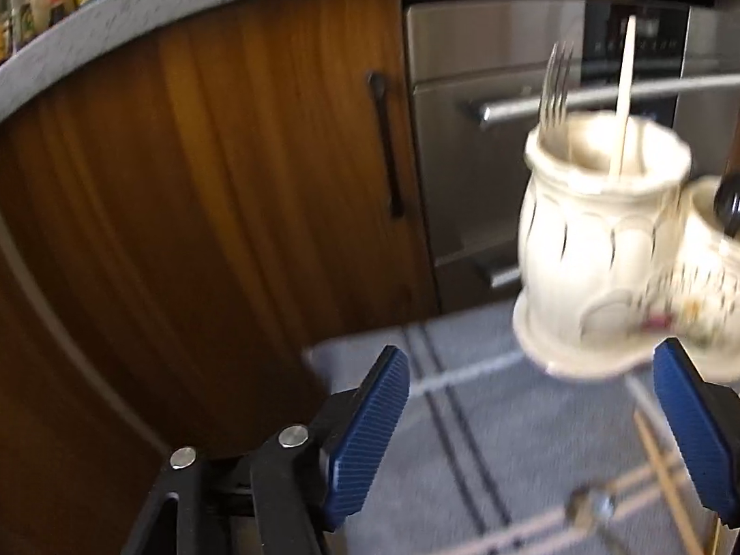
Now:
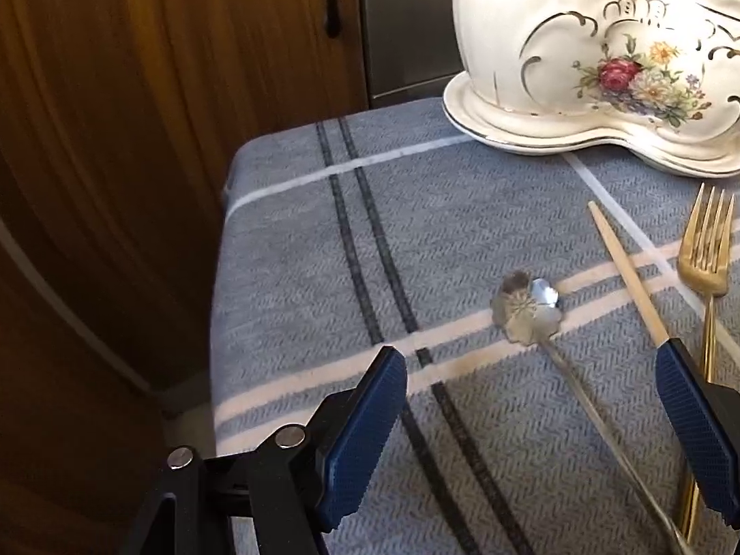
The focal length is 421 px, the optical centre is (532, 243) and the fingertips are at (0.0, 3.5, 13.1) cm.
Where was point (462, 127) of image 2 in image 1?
[531, 354]
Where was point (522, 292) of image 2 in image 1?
[585, 496]
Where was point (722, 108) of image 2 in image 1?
out of view
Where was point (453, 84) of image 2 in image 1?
[520, 306]
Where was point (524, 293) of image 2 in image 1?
[587, 497]
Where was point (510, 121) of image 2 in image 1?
[570, 351]
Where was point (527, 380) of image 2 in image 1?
[589, 554]
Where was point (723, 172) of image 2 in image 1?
out of view
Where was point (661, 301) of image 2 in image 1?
[684, 490]
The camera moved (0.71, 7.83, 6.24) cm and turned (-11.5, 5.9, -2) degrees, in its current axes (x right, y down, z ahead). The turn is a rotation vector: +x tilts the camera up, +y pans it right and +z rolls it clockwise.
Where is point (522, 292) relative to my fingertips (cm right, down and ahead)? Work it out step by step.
Same point in image 1: (585, 496)
Lens distortion: too large to triangulate
Depth ≈ 17.1 cm
Right of the camera = (x - centre x) * depth / focal length = (522 - 532) * 17.1 / 421 = -0.4 cm
Down from the camera = (y - centre y) * depth / focal length = (292 - 243) * 17.1 / 421 = 2.0 cm
From the fingertips = (right, down, depth) - fingertips = (-0.4, 2.0, 17.1) - (0.0, 3.5, 13.1) = (-0.4, -1.5, 4.0) cm
Between the fingers? no
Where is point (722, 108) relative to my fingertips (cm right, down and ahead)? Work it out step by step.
Same point in image 1: out of view, so can't triangulate
Depth ≈ 18.0 cm
Right of the camera ≈ 9.1 cm
Down from the camera ≈ -6.5 cm
From the fingertips = (right, down, depth) - fingertips = (9.1, -6.5, 18.0) - (0.0, 3.5, 13.1) = (9.1, -10.0, 4.9) cm
Between the fingers? no
